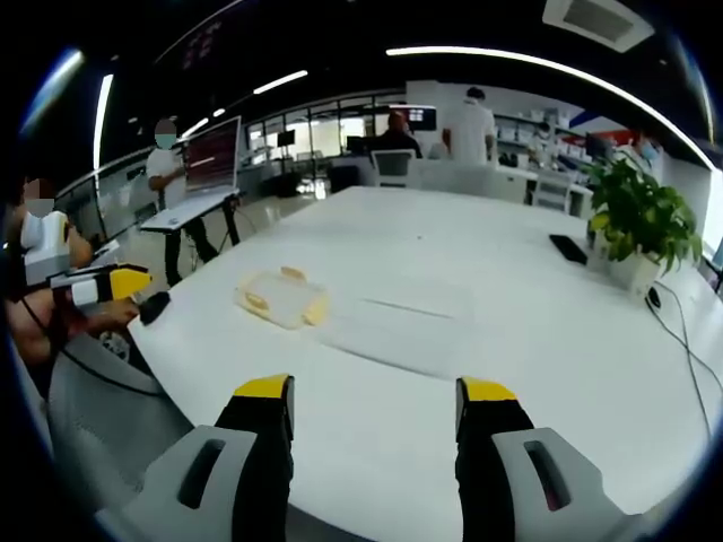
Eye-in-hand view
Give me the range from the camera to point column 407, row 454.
Roughly 179 mm from the viewpoint.
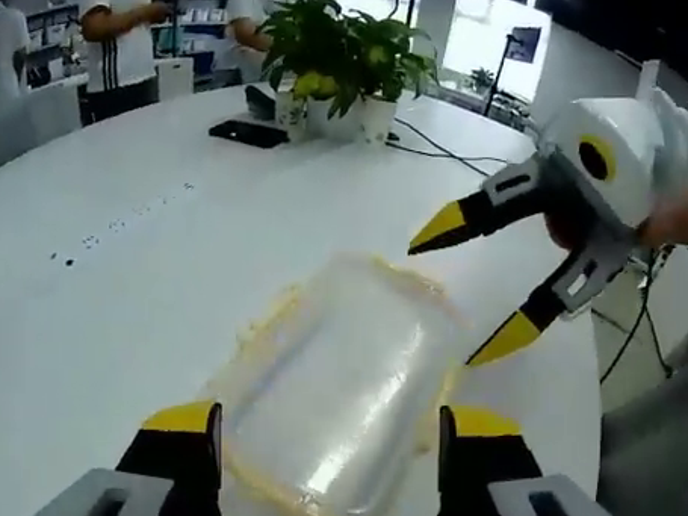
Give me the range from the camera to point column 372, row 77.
Roughly 569 mm from the viewpoint.
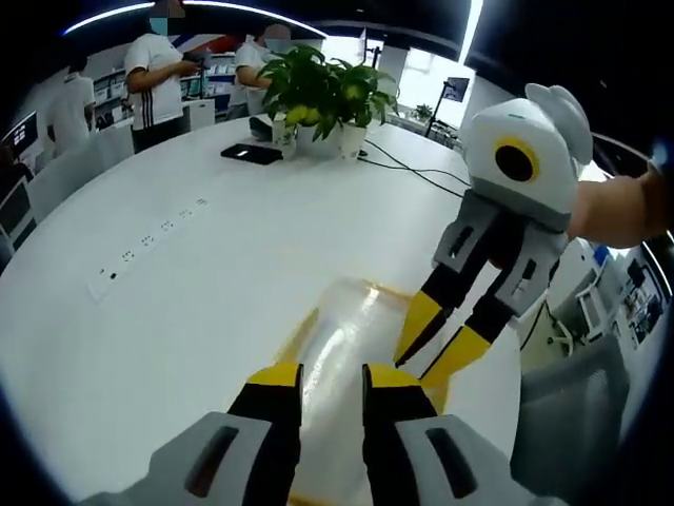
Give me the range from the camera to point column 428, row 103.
Roughly 3750 mm from the viewpoint.
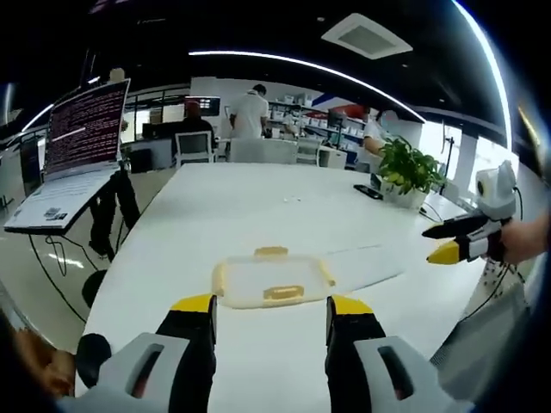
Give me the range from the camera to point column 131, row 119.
Roughly 3708 mm from the viewpoint.
